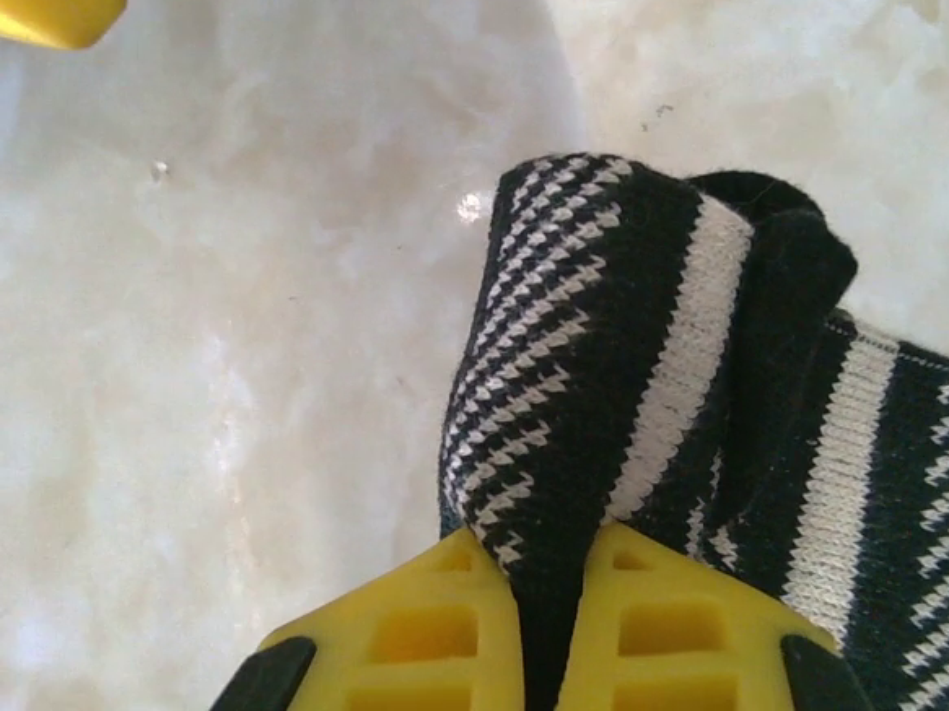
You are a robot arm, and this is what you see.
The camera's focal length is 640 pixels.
The depth of the striped sock seen at (651,337) is 8.7 cm.
Lining my fingers up with the striped sock seen at (651,337) takes a sideways move of 1.7 cm to the right.
